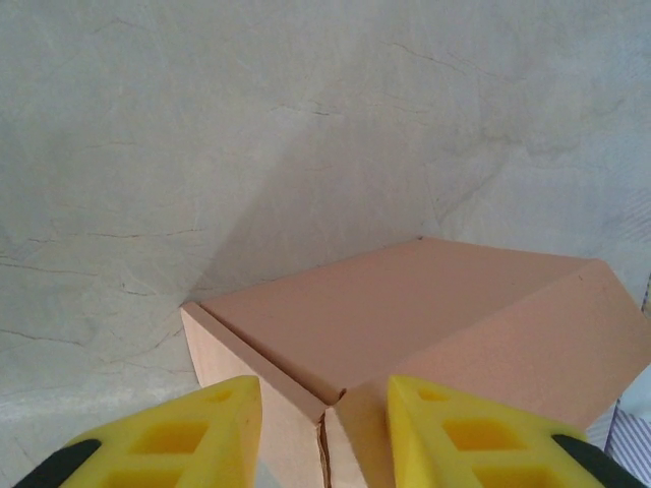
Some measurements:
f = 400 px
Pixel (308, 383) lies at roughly 4 in from the camera.
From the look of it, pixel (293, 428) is 4 in from the camera.
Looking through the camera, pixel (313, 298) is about 6 in away.
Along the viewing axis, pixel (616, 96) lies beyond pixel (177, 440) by 12 in.
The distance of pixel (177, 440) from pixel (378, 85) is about 8 in.
